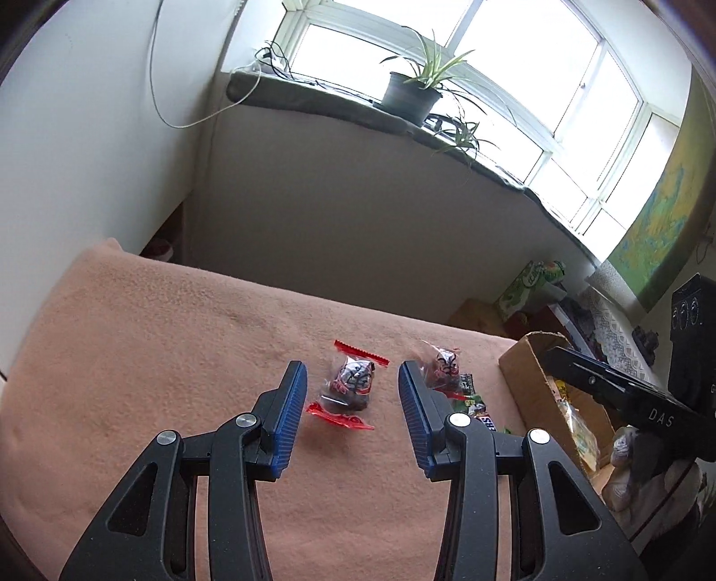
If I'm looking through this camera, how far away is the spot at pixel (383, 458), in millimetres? 206 mm
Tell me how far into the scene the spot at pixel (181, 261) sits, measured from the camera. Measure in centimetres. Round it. 72 cm
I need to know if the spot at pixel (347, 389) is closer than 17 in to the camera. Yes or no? yes
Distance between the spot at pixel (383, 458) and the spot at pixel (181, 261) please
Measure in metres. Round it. 0.79 m
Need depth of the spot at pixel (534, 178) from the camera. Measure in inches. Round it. 54 in
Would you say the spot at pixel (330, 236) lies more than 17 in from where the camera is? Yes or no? yes
